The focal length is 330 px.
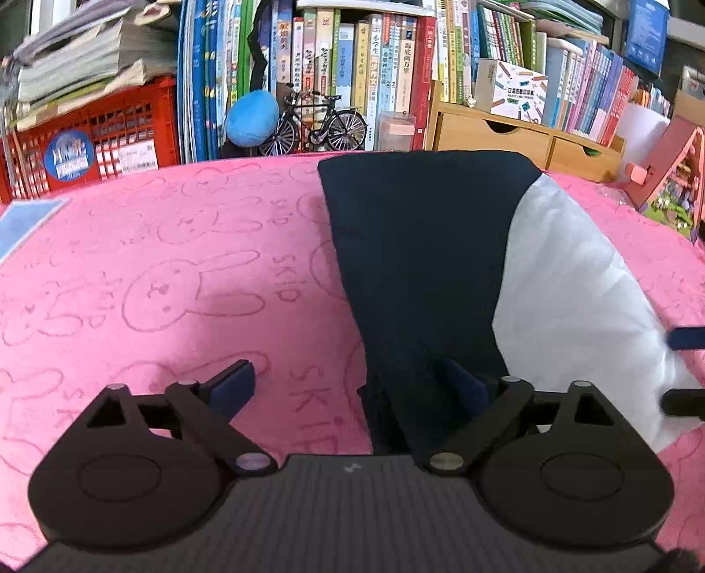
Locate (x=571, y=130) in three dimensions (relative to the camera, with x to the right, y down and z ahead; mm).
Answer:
(422, -298, 479)

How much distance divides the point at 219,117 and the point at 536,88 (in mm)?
486

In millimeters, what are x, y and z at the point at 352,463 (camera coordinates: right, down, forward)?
(0, 35, 57)

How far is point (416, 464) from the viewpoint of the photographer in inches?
2.27

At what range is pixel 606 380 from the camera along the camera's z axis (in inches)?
4.80

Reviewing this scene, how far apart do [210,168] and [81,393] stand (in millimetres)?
310

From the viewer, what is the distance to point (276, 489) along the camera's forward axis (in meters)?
0.049

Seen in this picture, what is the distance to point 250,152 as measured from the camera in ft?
1.287

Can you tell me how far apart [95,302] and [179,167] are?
0.247 m

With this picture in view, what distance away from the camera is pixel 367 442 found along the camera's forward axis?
132 mm

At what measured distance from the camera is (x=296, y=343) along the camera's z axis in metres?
0.173

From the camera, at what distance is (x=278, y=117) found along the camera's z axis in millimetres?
374

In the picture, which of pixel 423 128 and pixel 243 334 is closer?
pixel 243 334

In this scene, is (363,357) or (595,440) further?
(363,357)

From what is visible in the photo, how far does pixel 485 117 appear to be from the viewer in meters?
0.432

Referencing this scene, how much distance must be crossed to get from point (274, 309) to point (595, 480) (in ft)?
0.584

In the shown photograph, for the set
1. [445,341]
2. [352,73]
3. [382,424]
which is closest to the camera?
[382,424]

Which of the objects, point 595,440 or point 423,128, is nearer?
point 595,440

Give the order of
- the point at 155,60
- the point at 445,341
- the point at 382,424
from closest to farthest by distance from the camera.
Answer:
the point at 382,424, the point at 445,341, the point at 155,60

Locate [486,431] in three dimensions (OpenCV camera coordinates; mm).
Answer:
(31, 33, 65)

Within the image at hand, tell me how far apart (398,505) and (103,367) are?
176mm

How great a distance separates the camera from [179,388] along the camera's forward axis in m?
0.089

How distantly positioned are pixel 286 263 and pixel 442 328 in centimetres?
12.1
